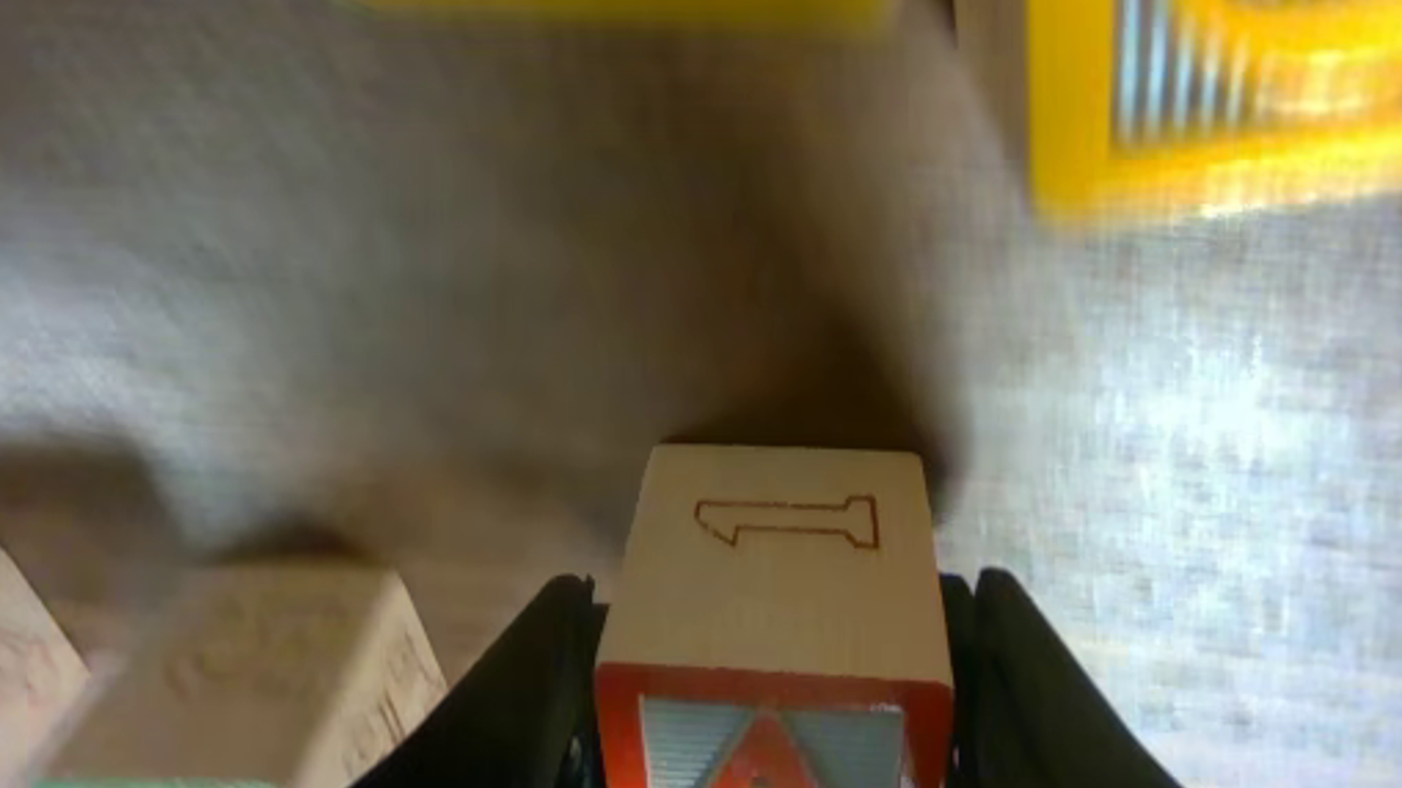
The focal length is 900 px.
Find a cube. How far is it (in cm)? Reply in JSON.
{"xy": [772, 676], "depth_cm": 7.2}
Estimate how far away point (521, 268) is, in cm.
9.0
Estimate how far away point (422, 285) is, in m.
0.09
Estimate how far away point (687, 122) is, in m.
0.08
